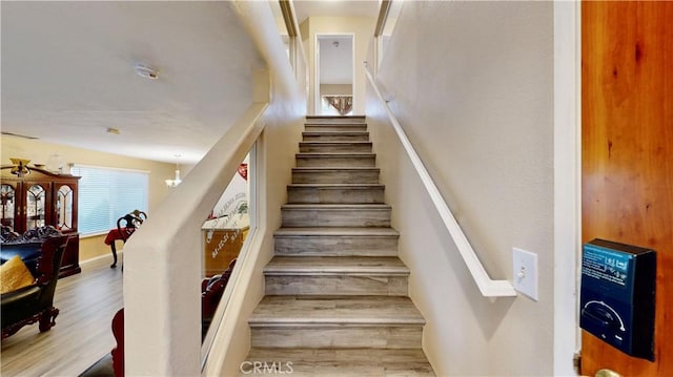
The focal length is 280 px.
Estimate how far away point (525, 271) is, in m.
0.729
